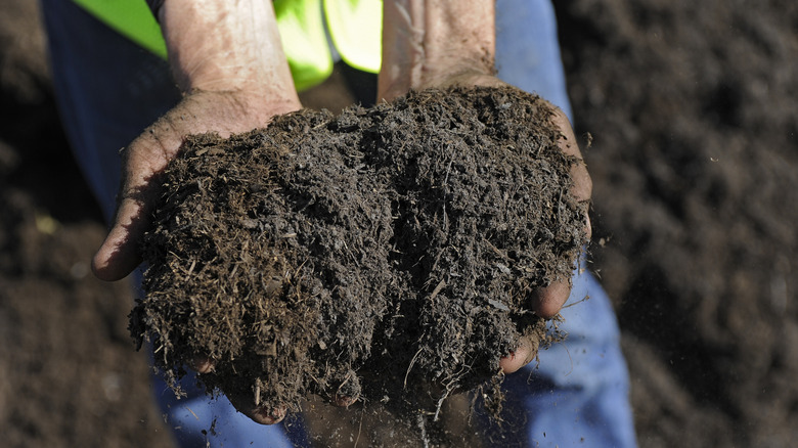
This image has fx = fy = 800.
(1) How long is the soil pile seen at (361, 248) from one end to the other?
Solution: Around 240 millimeters
